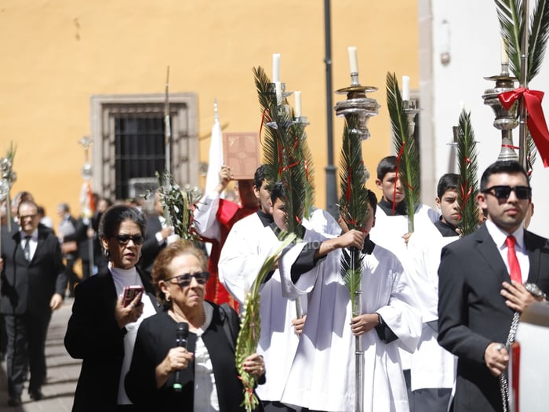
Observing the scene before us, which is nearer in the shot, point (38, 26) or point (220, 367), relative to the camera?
point (220, 367)

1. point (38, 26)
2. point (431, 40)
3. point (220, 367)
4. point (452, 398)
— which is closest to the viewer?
point (220, 367)

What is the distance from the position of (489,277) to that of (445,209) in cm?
435

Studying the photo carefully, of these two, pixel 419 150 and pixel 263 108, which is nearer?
pixel 263 108

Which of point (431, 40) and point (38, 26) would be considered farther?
point (38, 26)

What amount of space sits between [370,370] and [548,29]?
7.12ft

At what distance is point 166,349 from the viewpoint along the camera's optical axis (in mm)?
7894

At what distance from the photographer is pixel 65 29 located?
37.9m

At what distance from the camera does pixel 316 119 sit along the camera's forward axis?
38611 mm

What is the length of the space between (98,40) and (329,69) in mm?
5688

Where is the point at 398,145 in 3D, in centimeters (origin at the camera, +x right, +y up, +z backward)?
(77, 38, -1157)

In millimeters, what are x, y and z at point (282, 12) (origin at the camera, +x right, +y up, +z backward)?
(170, 3992, -38380)

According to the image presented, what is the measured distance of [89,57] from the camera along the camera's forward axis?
37.9 meters

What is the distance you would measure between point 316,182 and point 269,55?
9.21ft

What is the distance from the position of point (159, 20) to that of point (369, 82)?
177 inches

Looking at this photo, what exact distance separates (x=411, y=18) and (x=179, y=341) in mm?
31252

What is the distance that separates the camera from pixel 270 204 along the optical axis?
11632mm

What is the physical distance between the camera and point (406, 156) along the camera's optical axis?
11.8m

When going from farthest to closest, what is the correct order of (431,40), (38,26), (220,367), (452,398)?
(38,26) → (431,40) → (452,398) → (220,367)

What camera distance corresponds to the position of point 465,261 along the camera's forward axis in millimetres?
8338

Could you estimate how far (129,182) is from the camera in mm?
38260

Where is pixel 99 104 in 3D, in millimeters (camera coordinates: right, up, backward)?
(-3564, 2057, -37848)

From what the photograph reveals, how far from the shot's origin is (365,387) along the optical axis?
9864 millimetres
